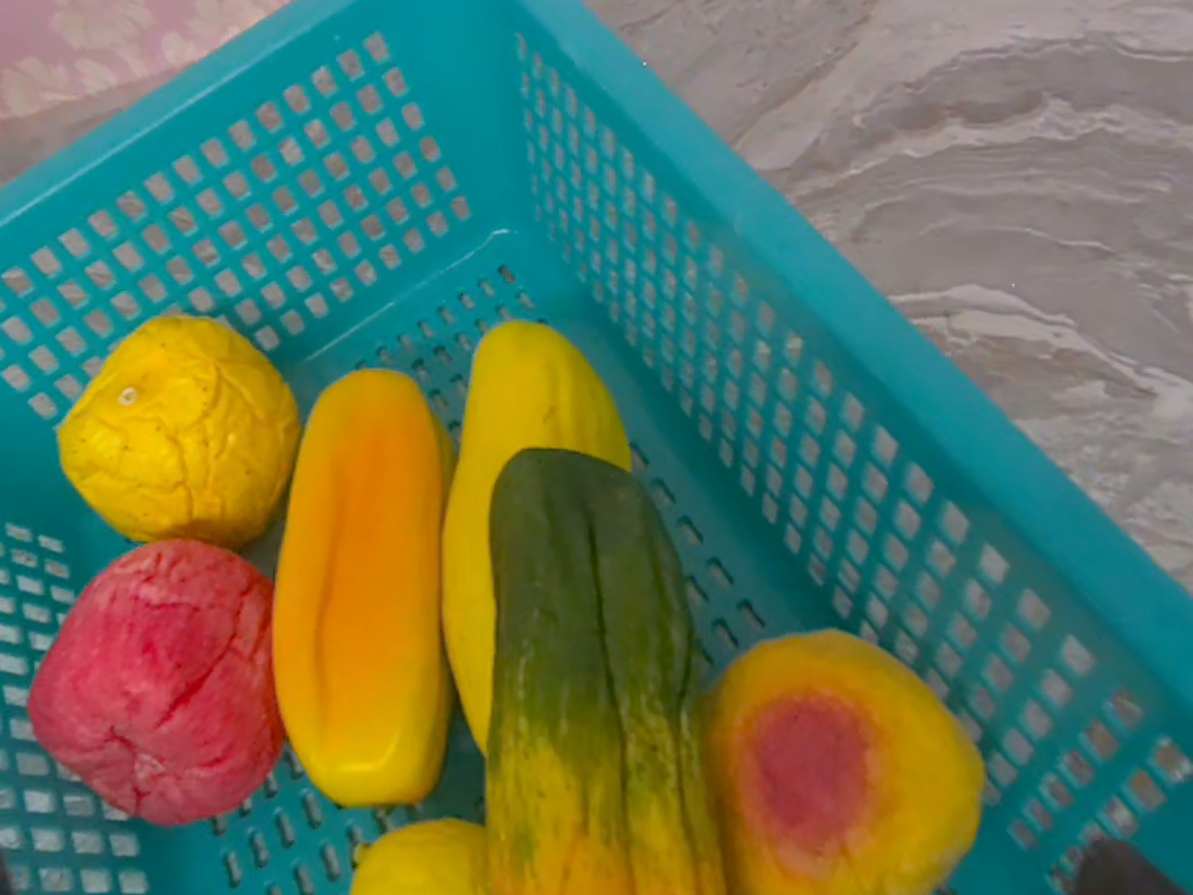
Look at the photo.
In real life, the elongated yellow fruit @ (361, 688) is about 0.12 m long.
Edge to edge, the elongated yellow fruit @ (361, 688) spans 0.05 m.
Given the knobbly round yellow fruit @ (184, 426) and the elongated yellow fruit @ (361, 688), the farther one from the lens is the knobbly round yellow fruit.
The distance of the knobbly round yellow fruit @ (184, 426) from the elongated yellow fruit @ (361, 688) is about 0.10 m.
